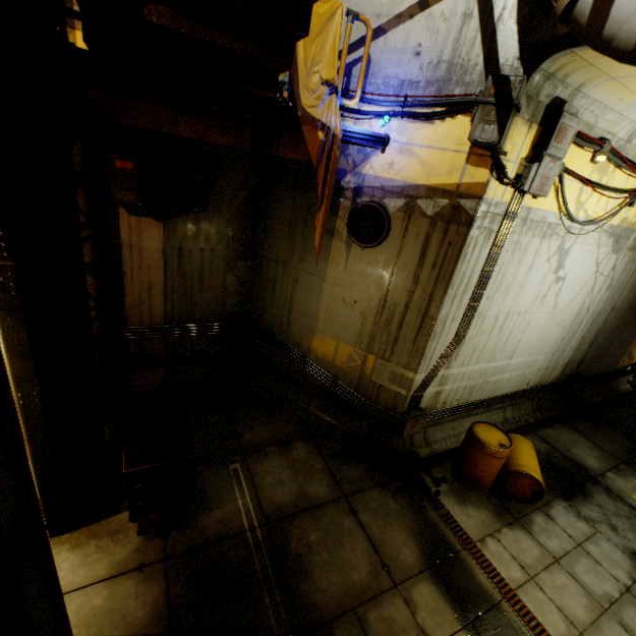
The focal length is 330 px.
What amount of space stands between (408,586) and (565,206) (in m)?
6.78

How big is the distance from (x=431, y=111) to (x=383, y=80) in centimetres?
98

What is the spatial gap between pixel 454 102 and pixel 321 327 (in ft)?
14.9

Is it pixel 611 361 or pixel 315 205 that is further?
pixel 611 361

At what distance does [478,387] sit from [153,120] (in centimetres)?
860

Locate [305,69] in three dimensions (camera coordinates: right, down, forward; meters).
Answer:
(-0.17, -3.48, 4.56)

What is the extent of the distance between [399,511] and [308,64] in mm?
7385

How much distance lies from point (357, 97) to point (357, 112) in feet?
1.27

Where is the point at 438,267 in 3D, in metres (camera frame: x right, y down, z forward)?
(2.07, -0.88, 5.62)

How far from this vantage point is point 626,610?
513 centimetres

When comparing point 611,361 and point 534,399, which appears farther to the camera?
point 611,361

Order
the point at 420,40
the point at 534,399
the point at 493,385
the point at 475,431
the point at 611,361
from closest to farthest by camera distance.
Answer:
1. the point at 420,40
2. the point at 475,431
3. the point at 493,385
4. the point at 534,399
5. the point at 611,361

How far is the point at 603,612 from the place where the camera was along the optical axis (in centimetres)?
504

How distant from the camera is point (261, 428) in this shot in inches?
280

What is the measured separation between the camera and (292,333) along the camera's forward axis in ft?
24.8

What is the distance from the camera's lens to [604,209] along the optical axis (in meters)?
6.64

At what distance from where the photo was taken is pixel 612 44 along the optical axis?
10.0ft

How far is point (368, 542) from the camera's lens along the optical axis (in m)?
5.32

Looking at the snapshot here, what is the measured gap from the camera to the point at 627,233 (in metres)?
7.51

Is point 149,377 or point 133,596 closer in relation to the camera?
point 133,596

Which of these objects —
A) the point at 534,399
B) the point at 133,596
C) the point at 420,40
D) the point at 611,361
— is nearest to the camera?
the point at 133,596

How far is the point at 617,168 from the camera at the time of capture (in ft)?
20.1

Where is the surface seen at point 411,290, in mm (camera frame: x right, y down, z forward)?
(1708, -502, 5949)
